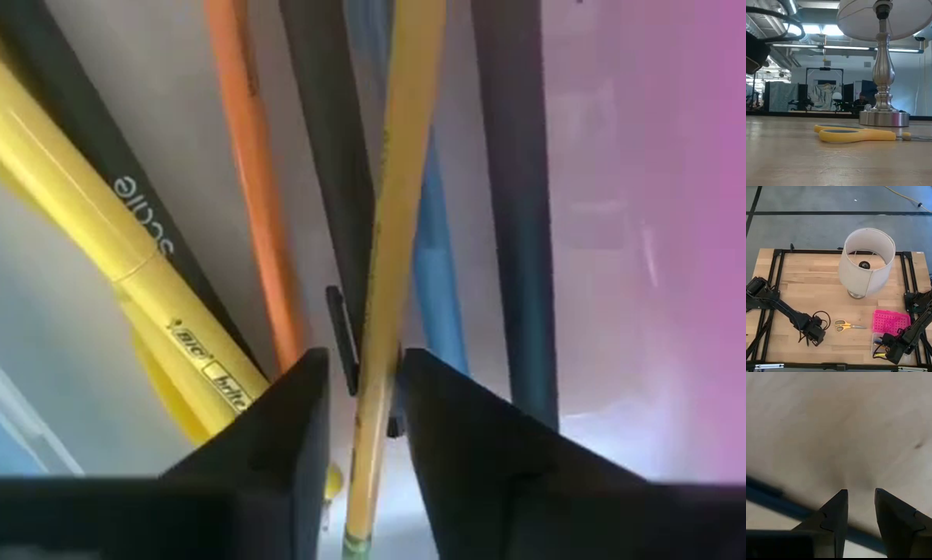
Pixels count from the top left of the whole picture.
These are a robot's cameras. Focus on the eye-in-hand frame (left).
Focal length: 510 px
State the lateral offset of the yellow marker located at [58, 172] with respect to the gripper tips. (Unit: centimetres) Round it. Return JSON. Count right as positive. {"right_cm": -6}
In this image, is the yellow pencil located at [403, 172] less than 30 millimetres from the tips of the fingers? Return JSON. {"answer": false}
